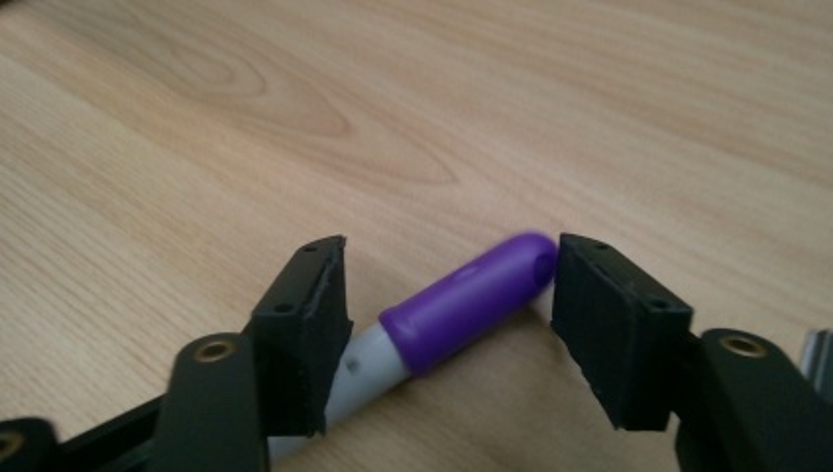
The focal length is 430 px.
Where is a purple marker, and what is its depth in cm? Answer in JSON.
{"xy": [427, 329], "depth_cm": 9.8}
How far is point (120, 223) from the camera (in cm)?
12.7
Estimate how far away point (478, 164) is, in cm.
13.4
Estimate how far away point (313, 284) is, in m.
0.072
